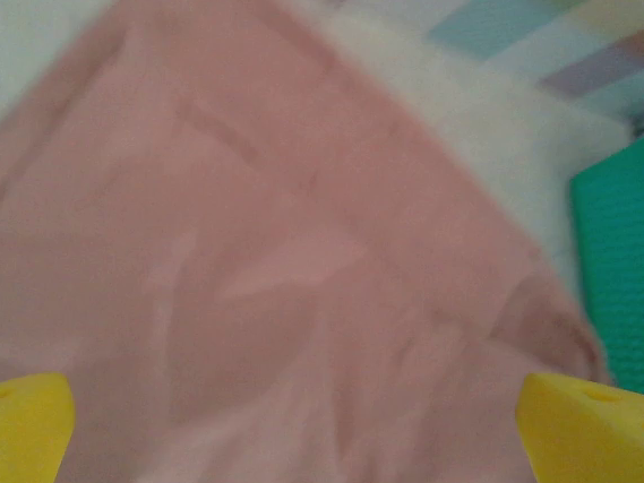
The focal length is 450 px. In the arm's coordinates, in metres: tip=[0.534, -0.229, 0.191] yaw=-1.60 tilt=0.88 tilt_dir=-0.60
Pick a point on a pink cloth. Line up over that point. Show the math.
Pink cloth: at (283, 304)
Where the gripper would land: (121, 367)
Error right in the picture ≈ 0.094 m
Error up in the picture ≈ 0.035 m
Picture right, in the arm's axes = (cos(yaw), sin(yaw)) = (cos(-1.60), sin(-1.60)) = (-0.029, -1.000)
Picture up, in the arm's axes = (-sin(yaw), cos(yaw)) = (1.000, -0.029)
Move = error right × picture right + error up × picture up = 0.094 × (-0.029, -1.000) + 0.035 × (1.000, -0.029) = (0.032, -0.095) m
New position = tip + move = (0.534, -0.229) + (0.032, -0.095) = (0.566, -0.324) m
Length of the move = √(0.032² + (-0.095)²) = 0.100 m
Lined up before moving (within 0.02 m)? 0.100 ≥ 0.02, so no
